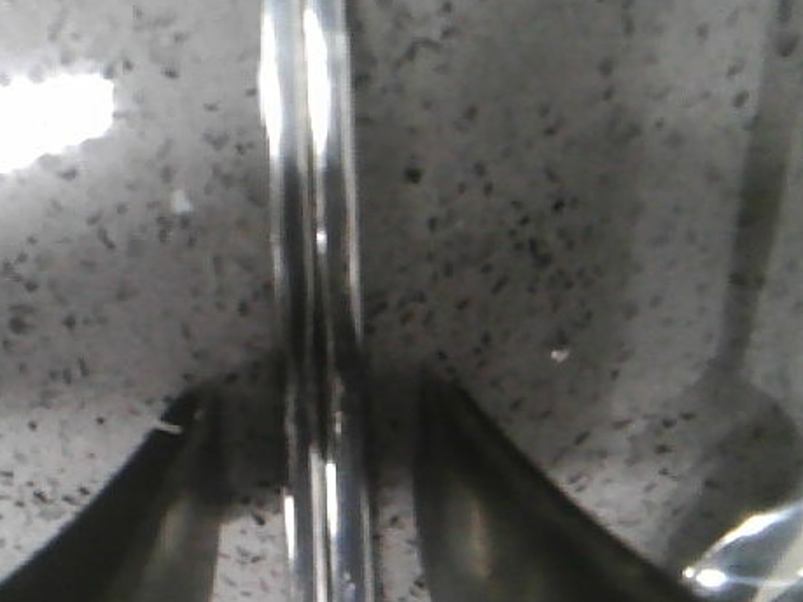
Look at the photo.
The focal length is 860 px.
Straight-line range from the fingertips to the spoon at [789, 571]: 3.4 in.
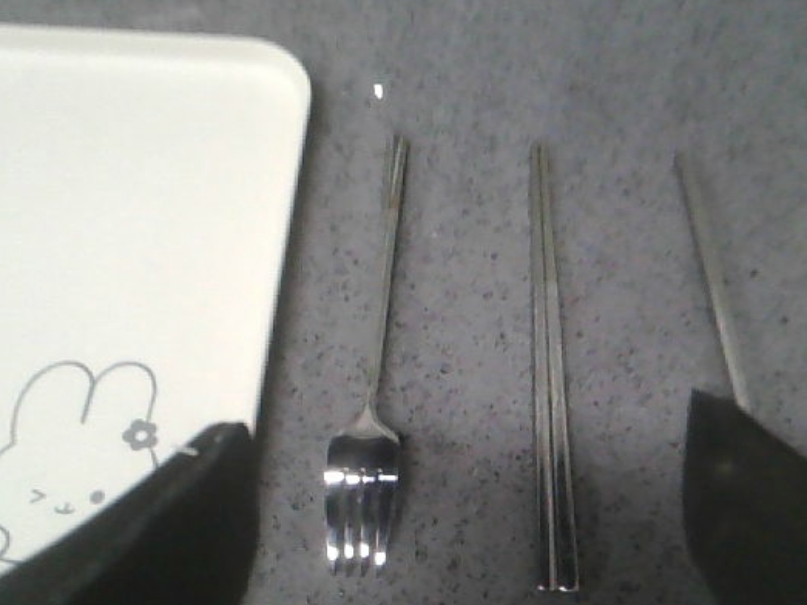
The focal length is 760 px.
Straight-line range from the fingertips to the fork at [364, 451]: 6.2 in.
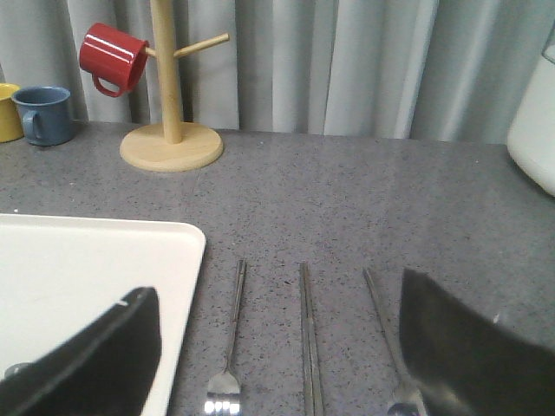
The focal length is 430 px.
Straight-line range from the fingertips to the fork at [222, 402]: 9.3 in.
